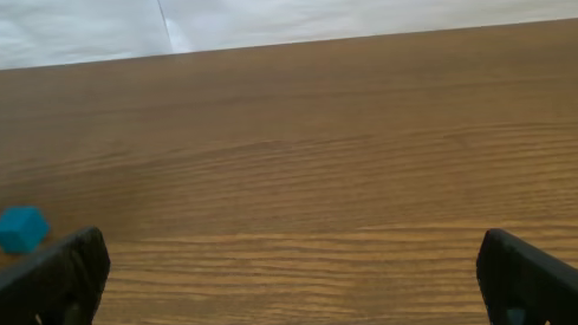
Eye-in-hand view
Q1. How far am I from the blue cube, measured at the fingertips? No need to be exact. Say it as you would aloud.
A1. thirty-one centimetres

